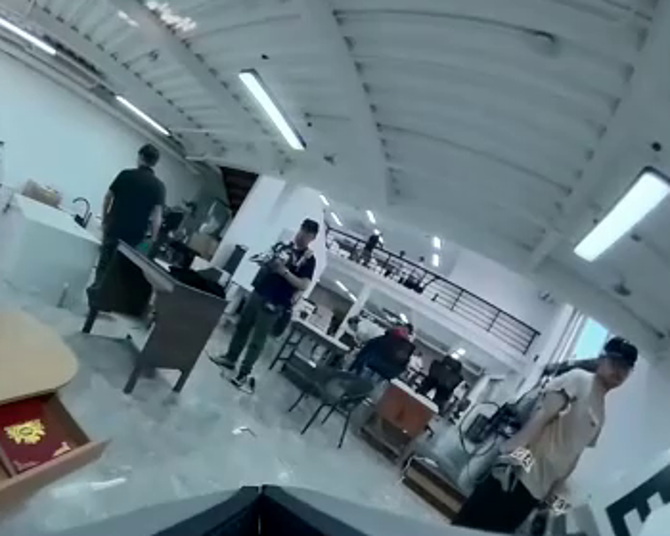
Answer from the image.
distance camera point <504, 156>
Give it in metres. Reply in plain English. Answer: The picture puts point <504, 156> at a depth of 2.45 metres.
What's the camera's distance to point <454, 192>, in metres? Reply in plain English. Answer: Point <454, 192> sits 3.34 metres from the camera.
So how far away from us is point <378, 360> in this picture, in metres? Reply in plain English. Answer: The range from the camera to point <378, 360> is 3.56 metres.
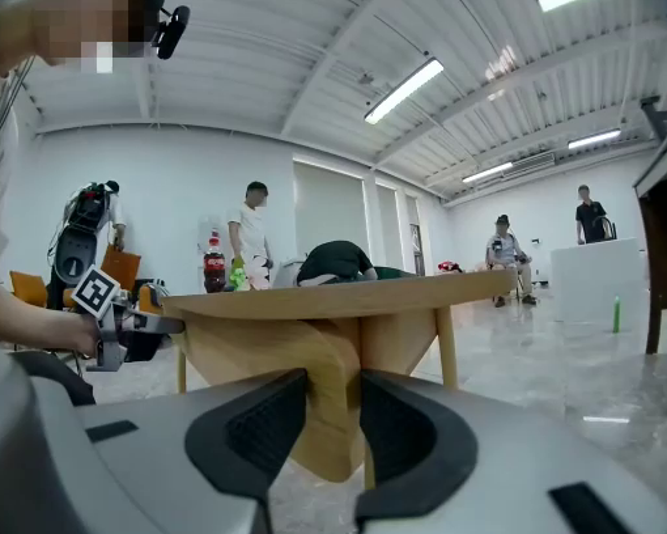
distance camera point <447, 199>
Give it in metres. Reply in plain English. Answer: The picture puts point <447, 199> at a depth of 5.03 metres.
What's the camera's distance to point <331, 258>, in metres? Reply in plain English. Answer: Point <331, 258> sits 1.47 metres from the camera.
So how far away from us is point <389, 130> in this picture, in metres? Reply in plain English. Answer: The range from the camera to point <389, 130> is 2.92 metres.
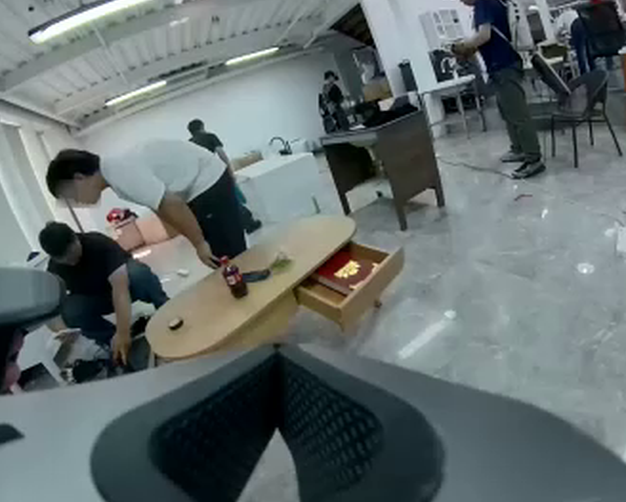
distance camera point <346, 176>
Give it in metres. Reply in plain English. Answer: The picture puts point <346, 176> at a depth of 2.53 metres.
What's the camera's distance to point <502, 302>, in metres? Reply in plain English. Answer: Point <502, 302> sits 1.16 metres from the camera.
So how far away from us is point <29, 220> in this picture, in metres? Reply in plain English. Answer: The range from the camera to point <29, 220> is 2.49 metres.
